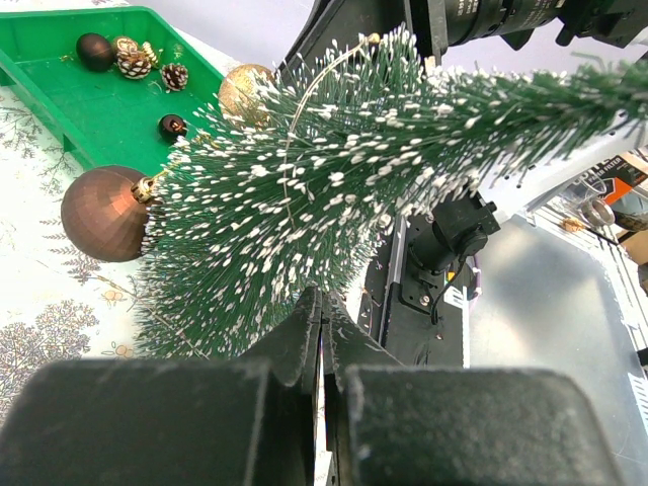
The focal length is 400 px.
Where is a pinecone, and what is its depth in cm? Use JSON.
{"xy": [174, 73], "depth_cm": 58.9}
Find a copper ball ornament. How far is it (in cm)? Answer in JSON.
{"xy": [111, 242], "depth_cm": 19.0}
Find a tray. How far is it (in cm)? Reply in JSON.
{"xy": [104, 115], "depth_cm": 52.5}
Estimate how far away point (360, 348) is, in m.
0.088
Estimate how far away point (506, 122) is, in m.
0.105
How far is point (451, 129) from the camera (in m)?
0.107
